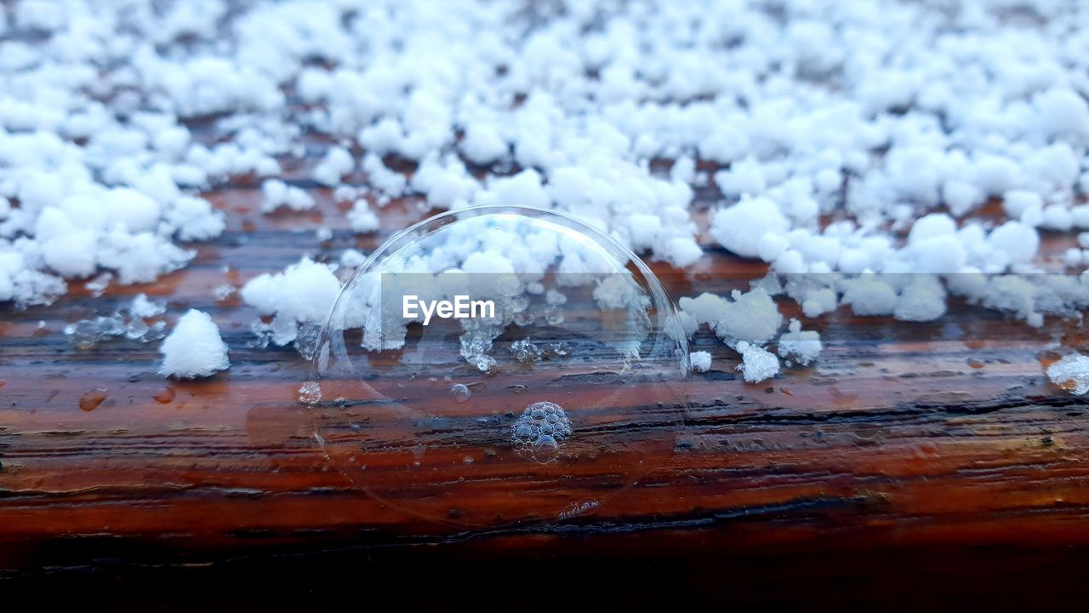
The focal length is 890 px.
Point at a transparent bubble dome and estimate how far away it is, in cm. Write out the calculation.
Location: (500, 369)
Edges: (304, 386), (687, 357)
Apparent span = √((687 - 304)² + (386 - 357)²) = 384 px
True span ≈ 2.6 cm
Depth = focal length · true span / apparent span = 890 · 2.6 / 384 = 6.0 cm
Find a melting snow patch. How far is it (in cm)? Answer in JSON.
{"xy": [194, 348], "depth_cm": 6.4}
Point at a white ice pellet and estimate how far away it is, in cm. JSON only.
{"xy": [747, 225], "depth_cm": 7.5}
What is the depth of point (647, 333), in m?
0.063
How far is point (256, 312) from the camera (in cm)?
6.8
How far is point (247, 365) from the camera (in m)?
0.064
